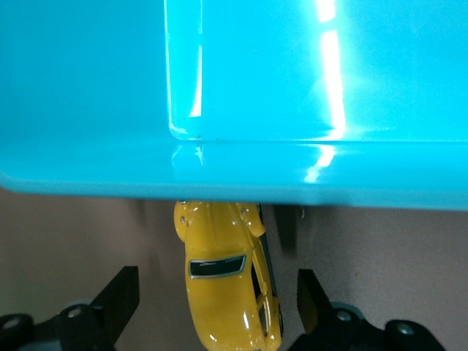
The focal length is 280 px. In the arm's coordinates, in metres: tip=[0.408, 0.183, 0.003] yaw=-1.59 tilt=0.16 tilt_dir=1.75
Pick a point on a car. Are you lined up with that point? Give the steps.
Car: at (227, 292)
Spot straight below the gripper: (218, 285)
Error right in the image ≈ 0.010 m
Error up in the image ≈ 0.007 m (measured parallel to the ground, though from here the point appears below the landing spot)
Image right, in the arm's axes = (cos(yaw), sin(yaw)) = (cos(-1.59), sin(-1.59)) = (-0.019, -1.000)
Image up, in the arm's axes = (-sin(yaw), cos(yaw)) = (1.000, -0.019)
Move = error right × image right + error up × image up = 0.010 × (-0.019, -1.000) + 0.007 × (1.000, -0.019) = (0.007, -0.010) m
Goal = tip + move = (0.408, 0.183) + (0.007, -0.010) = (0.415, 0.173) m
Distance to move = √(0.007² + (-0.010)²) = 0.012 m
Lined up (within 0.02 m)? 0.012 < 0.02, so yes
